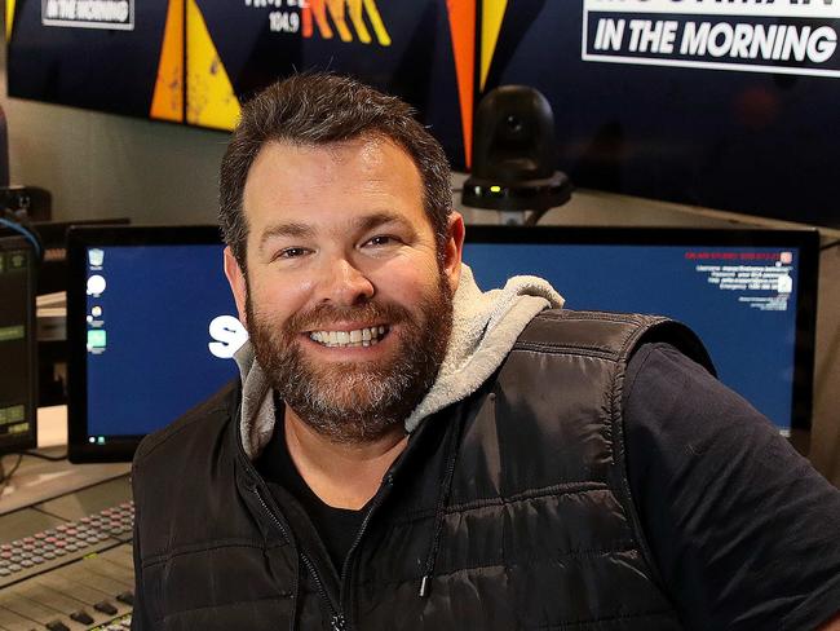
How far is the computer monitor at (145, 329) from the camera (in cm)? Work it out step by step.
Opposite edges: (127, 226), (127, 461)
Physical span ≈ 39.4 cm
Apparent span = 461 - 226 = 235 px
Focal length ≈ 1330 px
Distance = focal length * physical span / apparent span = 1330 * 39.4 / 235 = 223.0 cm
